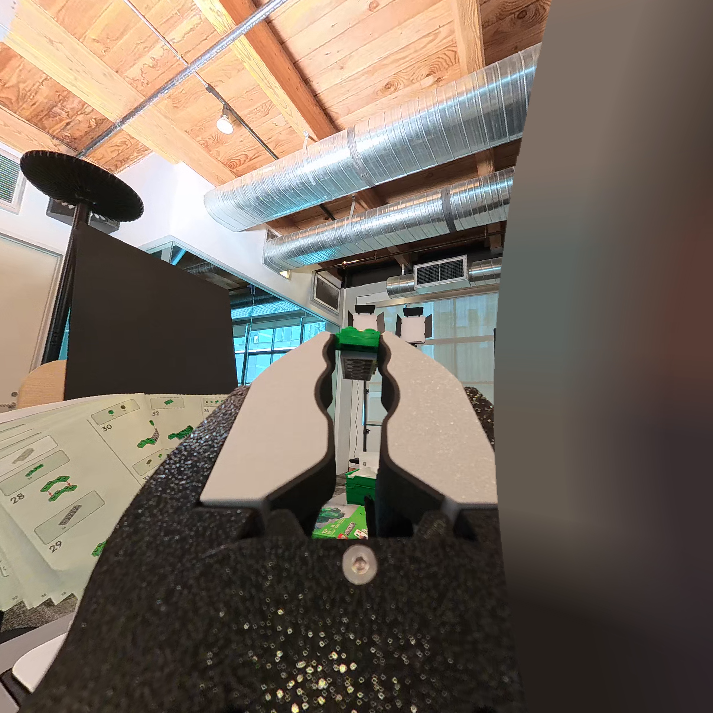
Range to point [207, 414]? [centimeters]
roughly 54.9 cm
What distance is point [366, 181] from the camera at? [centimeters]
roughly 242.6 cm
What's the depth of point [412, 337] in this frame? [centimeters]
roughly 250.1 cm
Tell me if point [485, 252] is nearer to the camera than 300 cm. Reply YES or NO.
NO
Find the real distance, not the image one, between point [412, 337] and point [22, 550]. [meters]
roughly 2.369 m
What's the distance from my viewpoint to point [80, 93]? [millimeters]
roughly 2126 mm
